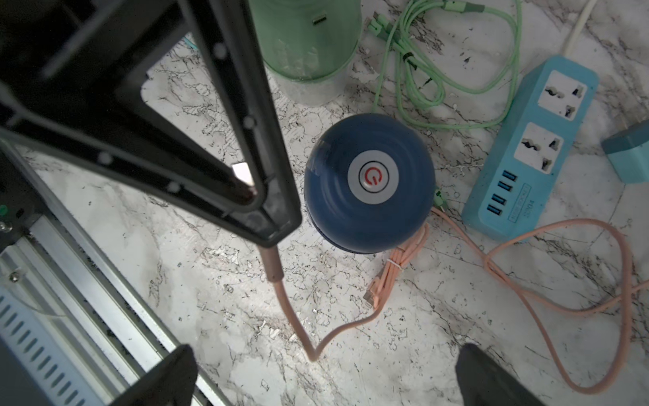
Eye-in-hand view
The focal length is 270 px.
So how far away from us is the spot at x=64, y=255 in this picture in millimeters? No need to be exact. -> 282mm
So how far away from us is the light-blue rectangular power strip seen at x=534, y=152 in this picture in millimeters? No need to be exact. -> 236mm
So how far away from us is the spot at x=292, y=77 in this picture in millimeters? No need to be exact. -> 216mm
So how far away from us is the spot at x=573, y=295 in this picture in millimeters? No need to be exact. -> 252mm
